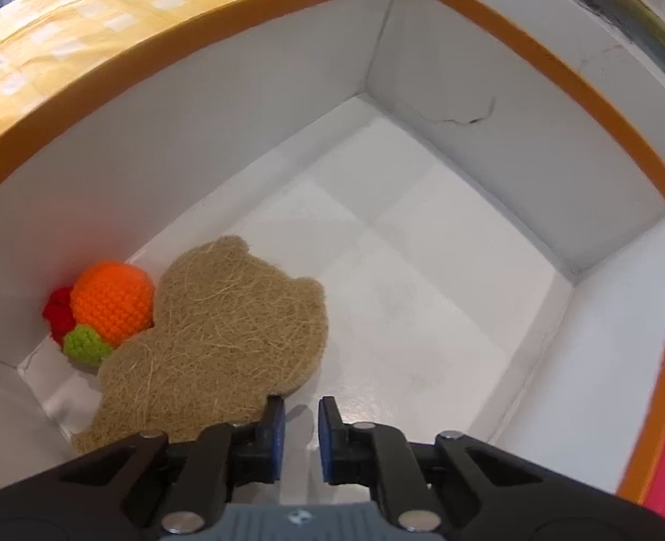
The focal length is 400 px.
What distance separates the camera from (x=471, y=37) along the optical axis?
0.662 ft

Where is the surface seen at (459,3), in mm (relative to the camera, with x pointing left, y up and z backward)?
(-77, 157, -190)

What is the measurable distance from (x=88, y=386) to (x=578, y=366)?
0.243 metres

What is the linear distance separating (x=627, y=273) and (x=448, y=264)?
11.1 centimetres

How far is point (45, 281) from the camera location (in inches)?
5.78

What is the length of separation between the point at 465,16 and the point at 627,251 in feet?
0.548

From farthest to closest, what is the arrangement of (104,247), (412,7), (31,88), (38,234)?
(31,88)
(412,7)
(104,247)
(38,234)

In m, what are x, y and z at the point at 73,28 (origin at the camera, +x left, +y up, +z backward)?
(0.247, 0.250, -0.285)

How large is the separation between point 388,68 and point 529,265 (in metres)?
0.166

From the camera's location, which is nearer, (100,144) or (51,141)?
(51,141)

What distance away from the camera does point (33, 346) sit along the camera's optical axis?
0.163 meters

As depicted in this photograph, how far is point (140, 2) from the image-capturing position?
0.315 meters

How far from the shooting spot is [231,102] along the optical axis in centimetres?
17.9

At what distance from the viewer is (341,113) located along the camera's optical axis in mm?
275

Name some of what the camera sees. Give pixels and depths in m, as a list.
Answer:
- orange crocheted fruit [113,303]: 0.152 m

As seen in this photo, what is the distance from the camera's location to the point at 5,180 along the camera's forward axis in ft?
0.323

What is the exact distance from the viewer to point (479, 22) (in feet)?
0.629

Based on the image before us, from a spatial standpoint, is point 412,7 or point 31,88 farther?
point 31,88
